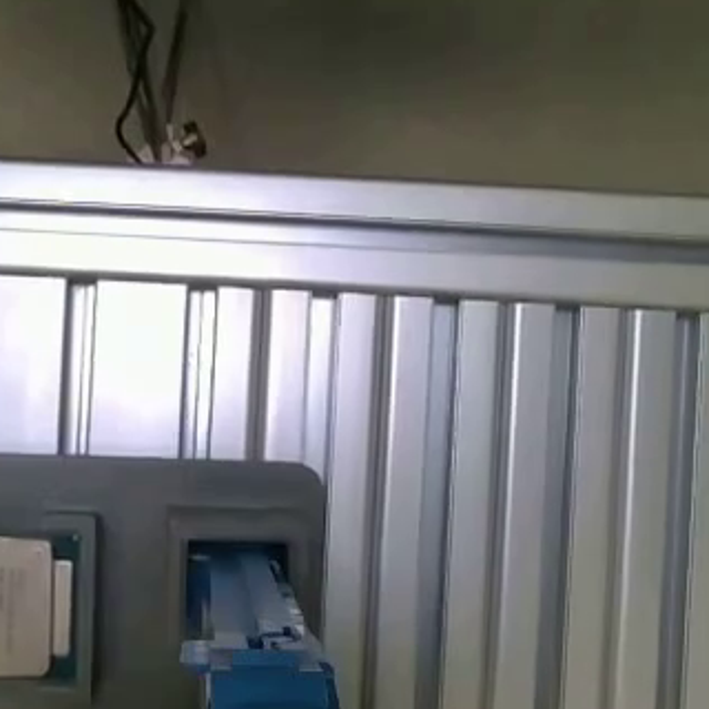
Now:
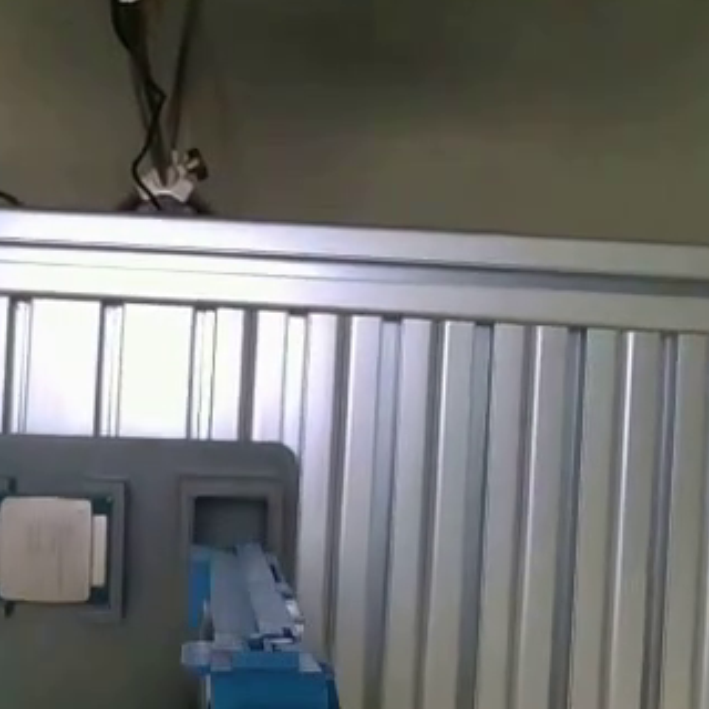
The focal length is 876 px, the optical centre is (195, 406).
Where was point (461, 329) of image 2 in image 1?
[537, 314]
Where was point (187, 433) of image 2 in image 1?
[179, 450]
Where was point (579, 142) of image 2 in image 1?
[606, 123]
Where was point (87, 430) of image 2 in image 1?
[50, 448]
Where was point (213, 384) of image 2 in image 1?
[214, 386]
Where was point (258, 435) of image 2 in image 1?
[272, 453]
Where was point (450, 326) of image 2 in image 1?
[523, 311]
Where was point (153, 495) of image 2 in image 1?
[135, 533]
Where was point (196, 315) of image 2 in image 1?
[191, 297]
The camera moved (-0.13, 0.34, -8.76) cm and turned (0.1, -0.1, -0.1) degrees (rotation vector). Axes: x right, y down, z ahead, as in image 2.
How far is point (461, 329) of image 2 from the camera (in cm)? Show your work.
Same point in image 1: (537, 314)
Lens distortion: small
Without the rotation = (537, 314) rotated by (-0.1, 0.1, 0.1) degrees = (539, 316)
Parallax in x = 539 - 461 = 78 px
Pixels from centre = 539 - 195 = 344 px
Depth = (focal length × move right - pixels from centre × move ahead) / parallax = (876 × (-0.13) - 344 × (-8.76)) / 78 = (-113.88 - (-3013.44)) / 78 = 2899.56 / 78 = 37.2 cm
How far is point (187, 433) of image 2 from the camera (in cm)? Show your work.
Same point in image 1: (179, 450)
Lens distortion: small
Without the rotation = (179, 450) rotated by (-0.1, 0.1, 0.1) degrees = (180, 452)
Parallax in y = 452 - 433 = 19 px
Pixels from centre = 452 - 406 = 46 px
Depth = (focal length × move down - pixels from centre × move ahead) / parallax = (876 × 0.34 - 46 × (-8.76)) / 19 = (297.84 - (-402.96)) / 19 = 700.8 / 19 = 36.9 cm
